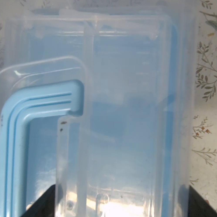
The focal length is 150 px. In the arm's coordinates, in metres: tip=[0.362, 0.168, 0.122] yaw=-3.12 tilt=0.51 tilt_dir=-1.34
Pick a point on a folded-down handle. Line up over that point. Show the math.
Folded-down handle: at (14, 122)
Going straight down, the gripper lands at: (128, 150)
Offset right in the image ≈ -0.065 m
Offset up in the image ≈ 0.042 m
Image right, in the arm's axes = (cos(yaw), sin(yaw)) = (cos(-3.12), sin(-3.12)) = (-1.000, -0.022)
Image up, in the arm's axes = (-sin(yaw), cos(yaw)) = (0.022, -1.000)
Move = offset right · image right + offset up · image up = -0.065 · (-1.000, -0.022) + 0.042 · (0.022, -1.000) = (0.066, -0.041) m
Target = tip + move = (0.362, 0.168) + (0.066, -0.041) = (0.428, 0.127) m
Distance to move = √(0.066² + (-0.041)²) = 0.078 m
Already lined up (within 0.02 m)? 0.078 ≥ 0.02, so no
